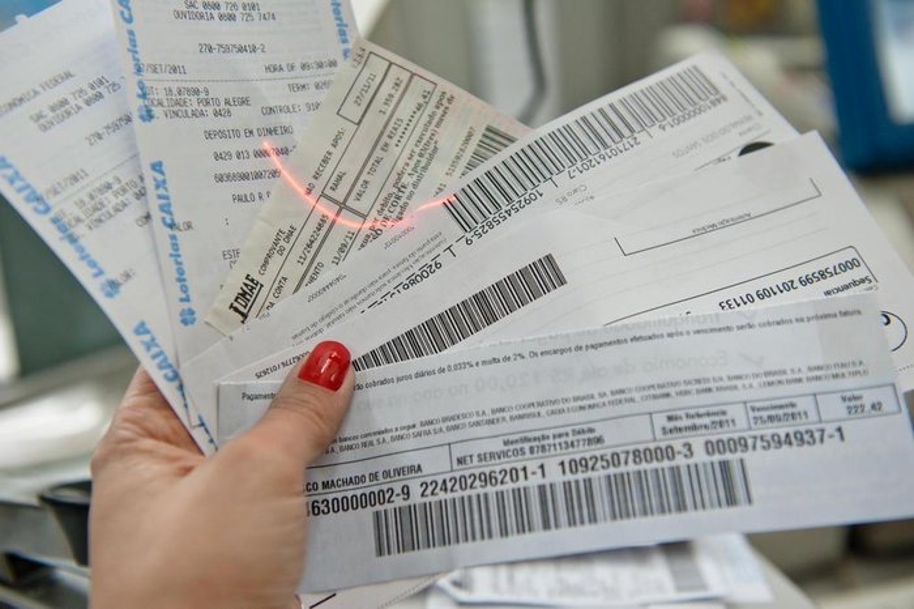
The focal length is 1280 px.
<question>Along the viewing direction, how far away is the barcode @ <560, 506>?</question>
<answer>35.8cm</answer>
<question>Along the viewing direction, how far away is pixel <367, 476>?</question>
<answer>36.6cm</answer>
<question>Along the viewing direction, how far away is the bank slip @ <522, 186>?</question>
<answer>38.2cm</answer>
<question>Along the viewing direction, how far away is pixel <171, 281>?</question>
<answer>37.3cm</answer>
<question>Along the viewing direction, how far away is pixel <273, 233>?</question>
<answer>37.7cm</answer>
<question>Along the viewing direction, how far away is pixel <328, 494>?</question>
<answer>36.7cm</answer>
